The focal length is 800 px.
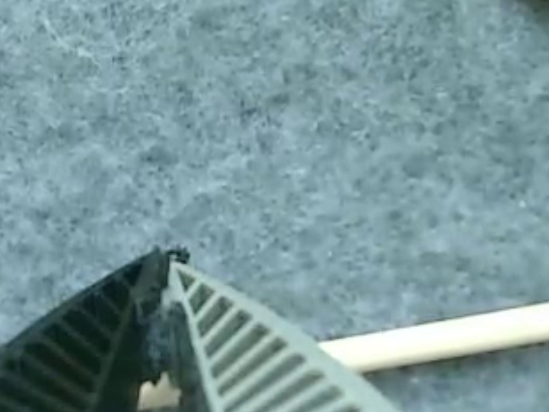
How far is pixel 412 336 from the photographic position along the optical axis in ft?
0.42

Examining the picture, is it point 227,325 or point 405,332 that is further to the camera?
point 405,332

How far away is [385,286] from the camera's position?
0.436 ft

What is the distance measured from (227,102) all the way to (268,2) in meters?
0.02

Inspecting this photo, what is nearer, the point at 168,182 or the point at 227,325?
the point at 227,325

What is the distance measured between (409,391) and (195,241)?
41 mm

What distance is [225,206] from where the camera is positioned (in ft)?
0.44

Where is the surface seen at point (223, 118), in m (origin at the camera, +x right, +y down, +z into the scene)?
(-0.008, -0.015, 0.134)

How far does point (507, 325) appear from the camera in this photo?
0.13 meters

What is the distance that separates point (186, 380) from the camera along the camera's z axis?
0.354 feet

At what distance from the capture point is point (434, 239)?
133 millimetres

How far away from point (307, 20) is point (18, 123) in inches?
2.05

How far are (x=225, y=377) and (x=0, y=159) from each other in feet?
0.20

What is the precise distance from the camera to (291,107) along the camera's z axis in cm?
13.4

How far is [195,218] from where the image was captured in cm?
13.3

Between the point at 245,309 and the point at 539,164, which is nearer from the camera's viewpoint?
the point at 245,309

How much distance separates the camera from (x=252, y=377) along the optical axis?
0.10 meters

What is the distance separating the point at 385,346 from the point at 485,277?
0.064ft

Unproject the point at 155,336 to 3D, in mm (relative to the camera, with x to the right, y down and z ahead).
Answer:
(-17, 19, 118)

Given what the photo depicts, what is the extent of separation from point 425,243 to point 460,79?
2.7 cm

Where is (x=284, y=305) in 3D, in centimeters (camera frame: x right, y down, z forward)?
(0.1, 1.6, 13.3)
